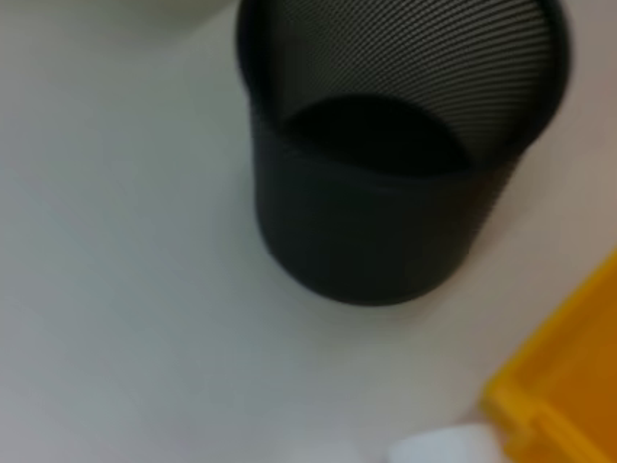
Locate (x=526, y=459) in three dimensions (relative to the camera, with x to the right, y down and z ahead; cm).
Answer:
(6.0, 6.3, 24.4)

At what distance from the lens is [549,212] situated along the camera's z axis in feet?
1.03

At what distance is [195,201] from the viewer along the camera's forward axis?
12.14 inches

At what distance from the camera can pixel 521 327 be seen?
29.6 centimetres

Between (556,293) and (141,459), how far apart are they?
14.8cm

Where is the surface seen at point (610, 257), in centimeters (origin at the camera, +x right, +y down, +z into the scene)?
(6.7, 0.6, 19.7)

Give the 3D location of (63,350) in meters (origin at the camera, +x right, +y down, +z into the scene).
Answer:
(-0.080, 0.039, 0.285)

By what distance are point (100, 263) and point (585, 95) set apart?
7.39 inches

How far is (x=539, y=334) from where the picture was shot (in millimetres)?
214

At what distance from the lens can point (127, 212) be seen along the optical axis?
1.002 feet

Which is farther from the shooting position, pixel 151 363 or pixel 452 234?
pixel 151 363

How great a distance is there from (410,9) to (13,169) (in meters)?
0.15

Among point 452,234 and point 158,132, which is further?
point 158,132

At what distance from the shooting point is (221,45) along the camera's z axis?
1.094ft

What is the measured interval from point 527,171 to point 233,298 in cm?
11.6

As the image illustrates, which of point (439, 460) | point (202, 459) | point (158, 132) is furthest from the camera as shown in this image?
point (158, 132)

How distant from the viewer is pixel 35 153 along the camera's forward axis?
0.31 metres

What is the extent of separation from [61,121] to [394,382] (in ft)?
0.49

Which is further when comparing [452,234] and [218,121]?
[218,121]

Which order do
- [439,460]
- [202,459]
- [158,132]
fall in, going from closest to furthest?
[439,460] < [202,459] < [158,132]

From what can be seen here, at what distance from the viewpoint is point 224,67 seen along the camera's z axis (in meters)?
0.33

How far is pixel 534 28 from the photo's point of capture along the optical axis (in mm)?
230

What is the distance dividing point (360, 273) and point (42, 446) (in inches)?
4.42
